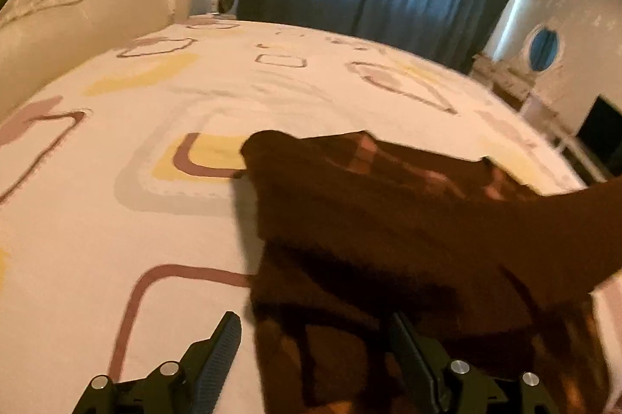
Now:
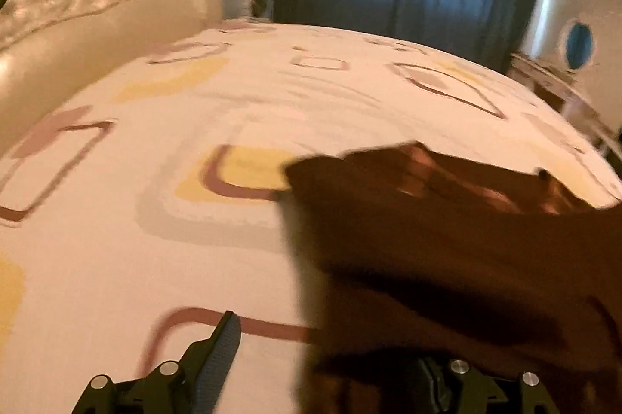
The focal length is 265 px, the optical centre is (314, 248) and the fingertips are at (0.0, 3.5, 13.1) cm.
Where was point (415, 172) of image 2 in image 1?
[362, 156]
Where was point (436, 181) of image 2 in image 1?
[381, 164]
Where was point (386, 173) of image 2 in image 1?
[333, 156]
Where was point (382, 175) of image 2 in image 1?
[333, 158]
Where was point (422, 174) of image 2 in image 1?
[368, 158]
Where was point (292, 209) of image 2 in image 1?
[250, 184]
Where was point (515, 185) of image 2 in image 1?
[458, 170]
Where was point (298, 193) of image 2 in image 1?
[254, 169]
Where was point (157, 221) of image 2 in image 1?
[134, 197]
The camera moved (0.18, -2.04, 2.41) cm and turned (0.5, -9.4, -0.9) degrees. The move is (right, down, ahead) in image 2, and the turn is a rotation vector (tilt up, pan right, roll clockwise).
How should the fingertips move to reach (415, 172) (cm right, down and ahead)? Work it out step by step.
In image 1: (362, 156)
Lens distortion: small
With the camera's turn undone = (362, 156) rotated by (-0.5, 9.4, 0.9) degrees = (410, 156)
Shift in y = 156 - 172 = -16 px
Pixels from centre = 156 - 248 = -92 px
Depth = (focal length · move down - pixels from centre · move ahead) / shift = (265 · (-2.04) - (-92) · 2.41) / (-16) = (-540.6 - (-221.72)) / (-16) = -318.88 / (-16) = 19.9 cm
Right of the camera ≈ 8.3 cm
Down from the camera ≈ -6.3 cm
From the fingertips = (right, down, depth) - fingertips = (8.3, -6.3, 19.9) - (0.0, 3.5, 13.1) = (8.3, -9.8, 6.8) cm
Between the fingers? no
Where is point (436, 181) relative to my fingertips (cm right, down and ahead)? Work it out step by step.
In image 1: (381, 164)
Lens distortion: large, but it has little effect on this depth
With the camera's turn undone = (381, 164) rotated by (-0.5, 9.4, 0.9) degrees = (431, 163)
Shift in y = 163 - 181 = -18 px
Pixels from centre = 163 - 248 = -85 px
Depth = (focal length · move down - pixels from centre · move ahead) / shift = (265 · (-2.04) - (-85) · 2.41) / (-18) = (-540.6 - (-204.85)) / (-18) = -335.75 / (-18) = 18.7 cm
Right of the camera ≈ 9.6 cm
Down from the camera ≈ -5.3 cm
From the fingertips = (right, down, depth) - fingertips = (9.6, -5.3, 18.7) - (0.0, 3.5, 13.1) = (9.6, -8.8, 5.6) cm
Between the fingers? no
